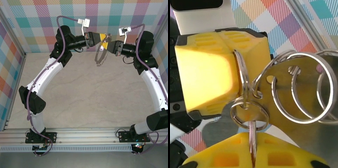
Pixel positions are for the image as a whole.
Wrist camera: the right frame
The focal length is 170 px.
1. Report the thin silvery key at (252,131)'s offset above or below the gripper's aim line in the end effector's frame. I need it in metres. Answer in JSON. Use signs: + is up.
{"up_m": 0.014}
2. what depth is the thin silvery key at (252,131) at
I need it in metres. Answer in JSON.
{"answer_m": 0.080}
